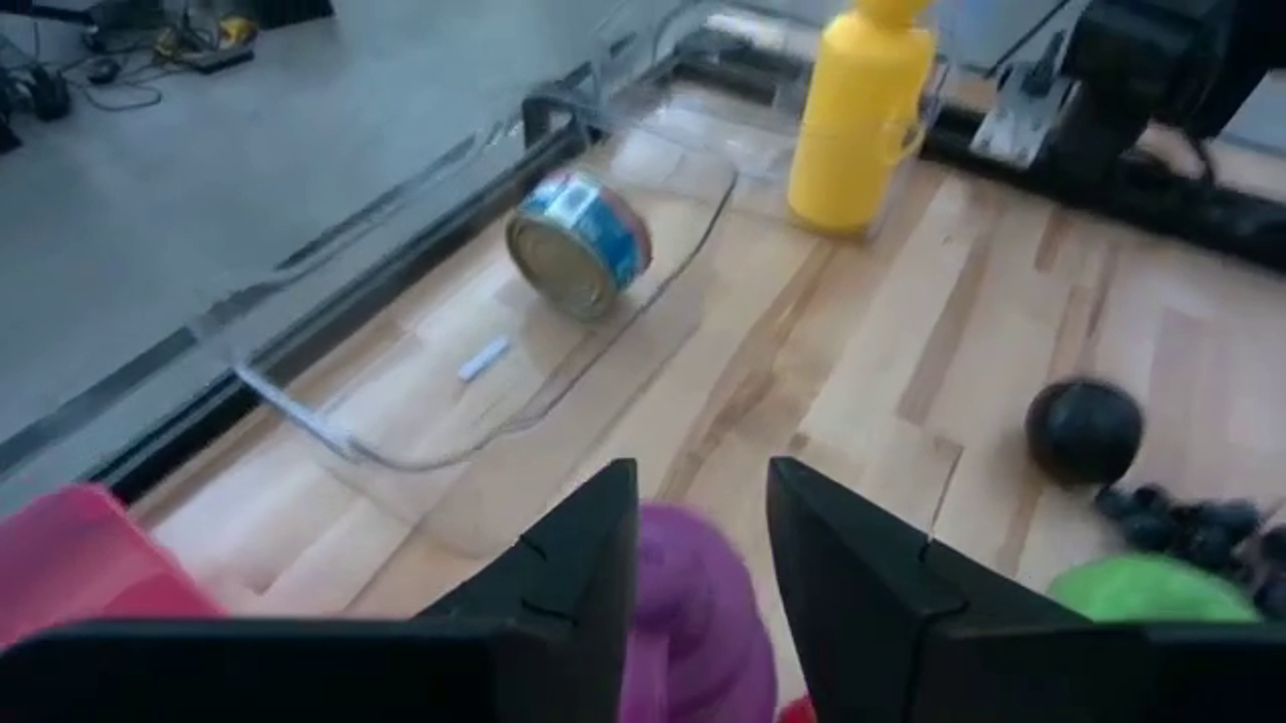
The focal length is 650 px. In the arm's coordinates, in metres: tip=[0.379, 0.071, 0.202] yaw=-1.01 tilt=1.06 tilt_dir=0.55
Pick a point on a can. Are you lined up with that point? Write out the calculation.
Can: pixel (577, 237)
Going straight down, the gripper lands: below the image
Error right in the image ≈ -0.048 m
Error up in the image ≈ 0.238 m
Image right, in the arm's axes = (cos(yaw), sin(yaw)) = (cos(-1.01), sin(-1.01)) = (0.532, -0.847)
Image up, in the arm's axes = (-sin(yaw), cos(yaw)) = (0.847, 0.532)
Move = error right × image right + error up × image up = -0.048 × (0.532, -0.847) + 0.238 × (0.847, 0.532) = (0.176, 0.167) m
Target = tip + move = (0.379, 0.071) + (0.176, 0.167) = (0.555, 0.238) m
Distance to move = √(0.176² + 0.167²) = 0.243 m
Lined up (within 0.02 m)? 0.243 ≥ 0.02, so no
